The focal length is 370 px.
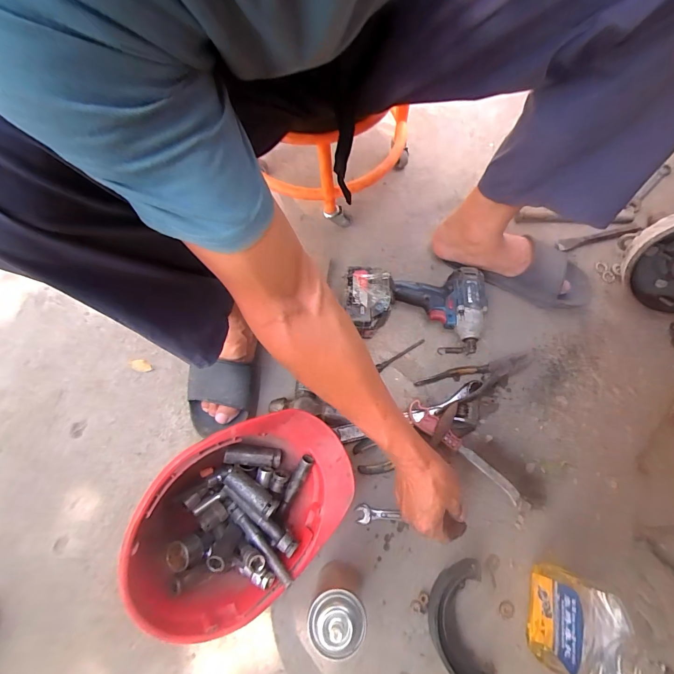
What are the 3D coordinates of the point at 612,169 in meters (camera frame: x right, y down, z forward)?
(0.345, -0.210, 0.468)

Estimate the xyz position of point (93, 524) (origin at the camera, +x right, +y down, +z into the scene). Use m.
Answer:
(-0.371, 0.286, 0.567)

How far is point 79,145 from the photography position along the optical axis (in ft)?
0.608

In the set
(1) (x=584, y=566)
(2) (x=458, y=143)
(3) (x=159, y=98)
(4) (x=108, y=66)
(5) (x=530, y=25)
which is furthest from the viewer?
(2) (x=458, y=143)

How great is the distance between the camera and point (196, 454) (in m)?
0.431

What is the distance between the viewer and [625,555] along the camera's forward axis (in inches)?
21.03

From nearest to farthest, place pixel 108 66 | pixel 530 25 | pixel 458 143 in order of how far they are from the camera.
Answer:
1. pixel 108 66
2. pixel 530 25
3. pixel 458 143

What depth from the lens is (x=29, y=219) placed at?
0.210 m

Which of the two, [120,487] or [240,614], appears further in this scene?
[120,487]

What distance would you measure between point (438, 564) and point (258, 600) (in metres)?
0.254

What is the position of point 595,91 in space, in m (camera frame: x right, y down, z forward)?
(0.287, -0.272, 0.414)

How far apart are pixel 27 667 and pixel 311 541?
398 millimetres

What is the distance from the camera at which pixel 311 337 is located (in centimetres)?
35.8

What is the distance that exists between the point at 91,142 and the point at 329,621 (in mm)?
425

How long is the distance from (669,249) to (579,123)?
12.82 inches

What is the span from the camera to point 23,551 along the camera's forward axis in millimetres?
553

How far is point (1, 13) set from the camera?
0.139 m

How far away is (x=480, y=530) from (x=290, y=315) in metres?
0.446

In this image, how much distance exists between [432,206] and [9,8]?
72.1 cm

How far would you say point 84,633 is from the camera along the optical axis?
0.506 meters

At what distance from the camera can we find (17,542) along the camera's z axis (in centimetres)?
55.8

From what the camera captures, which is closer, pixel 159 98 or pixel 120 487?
pixel 159 98
